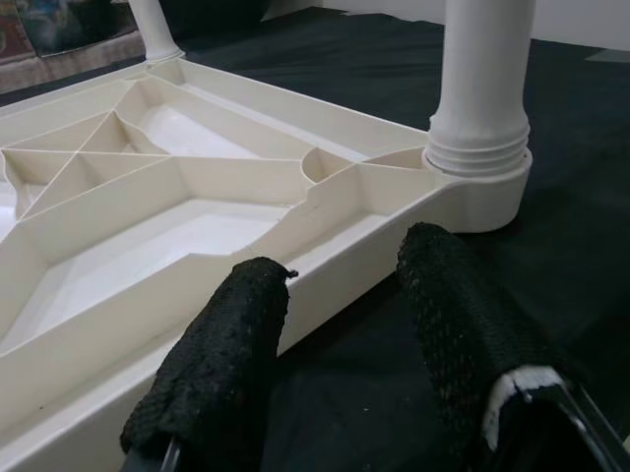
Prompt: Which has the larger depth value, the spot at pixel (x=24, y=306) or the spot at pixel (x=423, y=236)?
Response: the spot at pixel (x=24, y=306)

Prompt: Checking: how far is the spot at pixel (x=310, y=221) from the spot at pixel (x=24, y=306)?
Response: 15.8 cm

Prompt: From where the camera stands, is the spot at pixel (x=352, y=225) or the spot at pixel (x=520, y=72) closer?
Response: the spot at pixel (x=520, y=72)

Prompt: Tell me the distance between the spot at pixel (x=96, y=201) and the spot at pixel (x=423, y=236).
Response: 22.0 cm

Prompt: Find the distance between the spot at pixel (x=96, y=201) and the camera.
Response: 24.5 cm

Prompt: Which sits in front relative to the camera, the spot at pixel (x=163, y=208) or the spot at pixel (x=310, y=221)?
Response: the spot at pixel (x=310, y=221)

